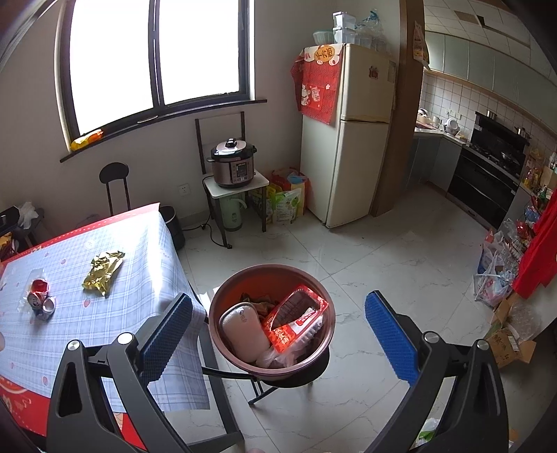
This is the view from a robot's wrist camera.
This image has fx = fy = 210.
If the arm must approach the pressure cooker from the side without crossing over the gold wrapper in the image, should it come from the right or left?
right
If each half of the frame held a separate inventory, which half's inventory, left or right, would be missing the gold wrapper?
right
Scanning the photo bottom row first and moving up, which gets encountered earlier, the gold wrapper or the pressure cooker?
the gold wrapper
